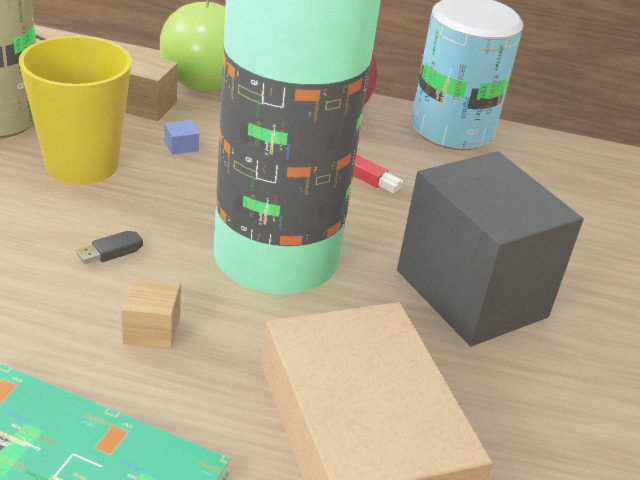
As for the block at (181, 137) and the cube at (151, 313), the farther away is the block.
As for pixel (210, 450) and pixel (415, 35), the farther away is pixel (415, 35).
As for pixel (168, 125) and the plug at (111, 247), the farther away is pixel (168, 125).
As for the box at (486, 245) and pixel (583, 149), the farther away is pixel (583, 149).
